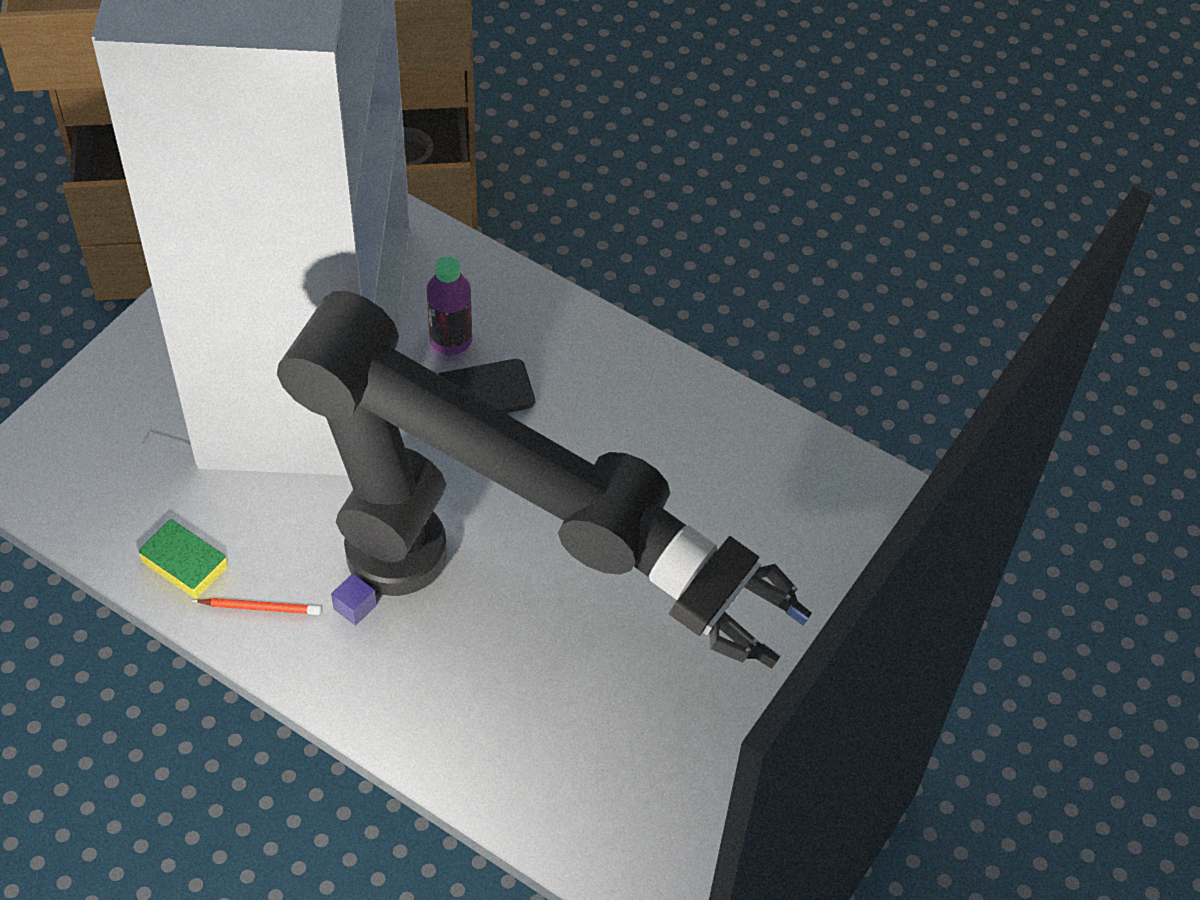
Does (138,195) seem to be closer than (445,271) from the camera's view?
Yes

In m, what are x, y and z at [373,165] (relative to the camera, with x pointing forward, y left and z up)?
(2.251, 0.269, 0.338)

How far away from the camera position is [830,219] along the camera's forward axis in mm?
3577

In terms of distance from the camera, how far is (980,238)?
3.562 metres

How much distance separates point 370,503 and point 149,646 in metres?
1.067

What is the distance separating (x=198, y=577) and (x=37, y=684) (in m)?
0.930

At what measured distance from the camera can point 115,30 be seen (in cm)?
172.8

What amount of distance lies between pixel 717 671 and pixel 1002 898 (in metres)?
0.911

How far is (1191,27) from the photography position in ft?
12.870

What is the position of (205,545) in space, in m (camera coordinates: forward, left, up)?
(2.179, 0.454, -0.110)

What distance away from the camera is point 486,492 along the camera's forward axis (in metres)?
2.267

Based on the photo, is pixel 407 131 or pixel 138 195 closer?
pixel 138 195

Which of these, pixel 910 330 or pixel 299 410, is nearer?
pixel 299 410

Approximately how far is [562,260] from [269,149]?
1.690 m

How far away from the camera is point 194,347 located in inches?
81.94

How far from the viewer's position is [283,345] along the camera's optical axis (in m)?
2.073

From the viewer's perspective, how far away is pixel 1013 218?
3595mm
